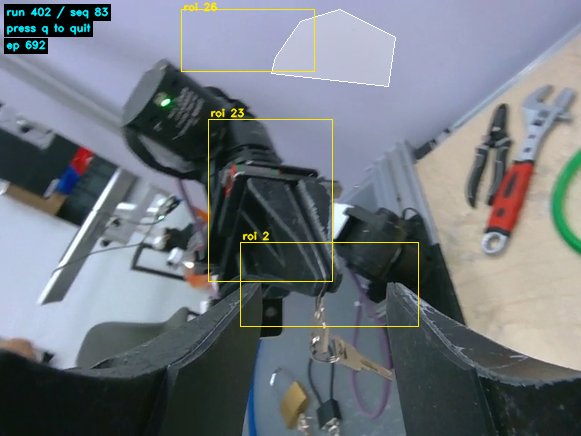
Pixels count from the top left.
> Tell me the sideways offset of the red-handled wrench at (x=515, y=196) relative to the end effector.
right 0.240 metres
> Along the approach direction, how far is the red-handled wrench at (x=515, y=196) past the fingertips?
0.280 metres
